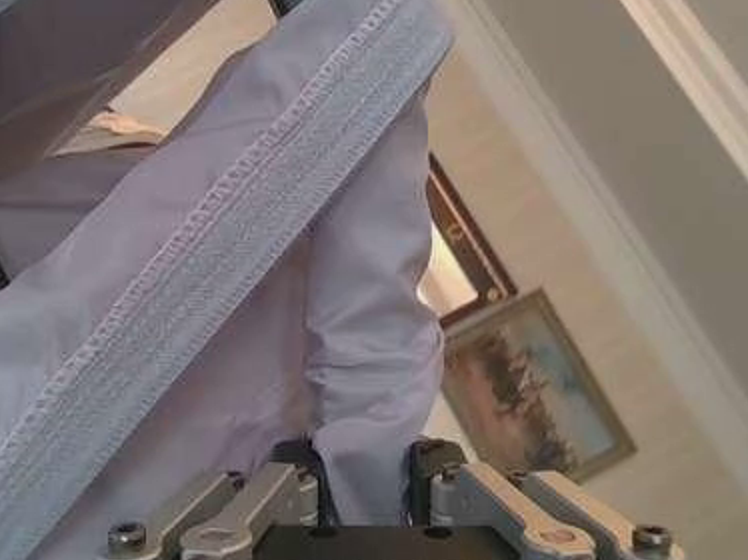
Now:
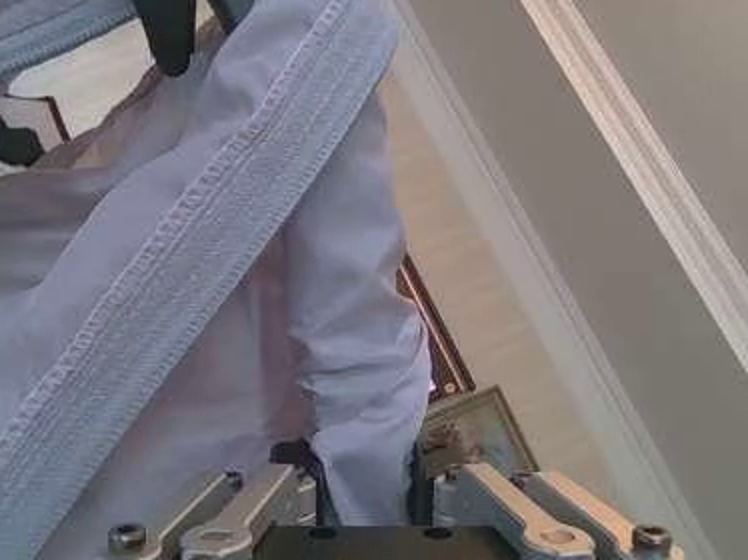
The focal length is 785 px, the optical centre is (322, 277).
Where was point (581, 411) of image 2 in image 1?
[626, 305]
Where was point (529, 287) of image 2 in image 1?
[564, 185]
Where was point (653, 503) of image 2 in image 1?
[701, 386]
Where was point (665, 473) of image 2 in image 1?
[715, 359]
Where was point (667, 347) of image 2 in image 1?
[711, 232]
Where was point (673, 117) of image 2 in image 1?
out of view
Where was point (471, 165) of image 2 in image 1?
[495, 65]
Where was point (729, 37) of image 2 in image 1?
out of view
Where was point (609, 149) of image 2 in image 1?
[639, 31]
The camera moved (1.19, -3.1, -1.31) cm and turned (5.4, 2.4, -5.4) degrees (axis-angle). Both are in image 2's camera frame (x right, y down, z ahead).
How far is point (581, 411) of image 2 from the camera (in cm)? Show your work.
Match in image 1: (626, 305)
Lens distortion: small
Corrected for the turn = (626, 305) rotated by (-5.4, -2.4, 5.4) degrees = (584, 405)
Parallax in y = 405 − 411 = -6 px, too small to triangulate
Depth ≈ 357.5 cm
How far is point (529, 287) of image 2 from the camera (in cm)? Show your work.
Match in image 1: (564, 185)
Lens distortion: small
Corrected for the turn = (564, 185) rotated by (-5.4, -2.4, 5.4) degrees = (531, 281)
Parallax in y = 281 − 287 = -6 px, too small to triangulate
Depth ≈ 375.5 cm
